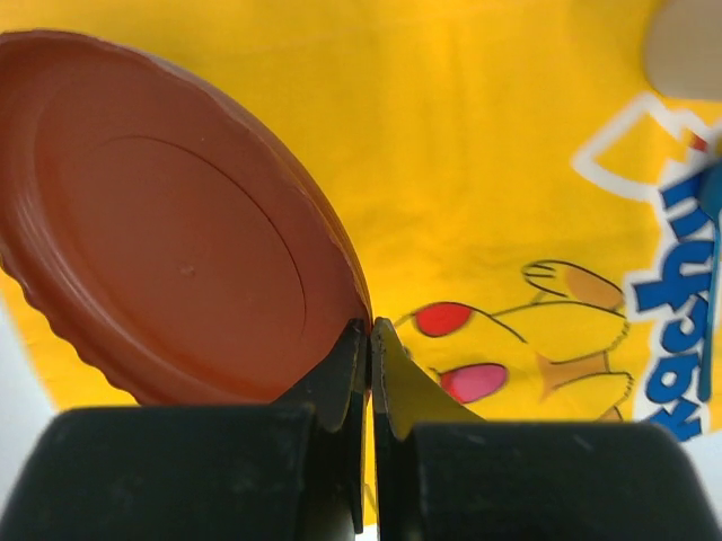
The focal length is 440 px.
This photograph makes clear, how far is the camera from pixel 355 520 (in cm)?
7.8

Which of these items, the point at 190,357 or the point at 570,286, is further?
the point at 570,286

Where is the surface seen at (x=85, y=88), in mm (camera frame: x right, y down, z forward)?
(-88, -57, 136)

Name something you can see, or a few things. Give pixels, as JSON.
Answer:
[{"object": "plate", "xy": [169, 225]}]

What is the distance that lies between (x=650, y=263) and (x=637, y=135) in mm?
88

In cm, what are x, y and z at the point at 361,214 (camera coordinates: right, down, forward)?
(-0.3, -3.4, 26.2)

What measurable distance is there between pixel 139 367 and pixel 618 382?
12.80 inches

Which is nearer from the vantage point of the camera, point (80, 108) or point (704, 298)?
point (80, 108)

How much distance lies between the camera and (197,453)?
0.032m

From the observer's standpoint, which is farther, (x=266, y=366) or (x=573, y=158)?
(x=573, y=158)

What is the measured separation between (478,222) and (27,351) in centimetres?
28.4

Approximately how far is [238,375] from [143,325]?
0.048 metres

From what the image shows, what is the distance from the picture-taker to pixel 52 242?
178 millimetres

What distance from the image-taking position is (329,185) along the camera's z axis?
0.835ft

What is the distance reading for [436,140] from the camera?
0.255 metres

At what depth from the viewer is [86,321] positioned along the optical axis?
19.1 centimetres

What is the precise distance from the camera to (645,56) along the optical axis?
25.5 cm

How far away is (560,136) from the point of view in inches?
10.41
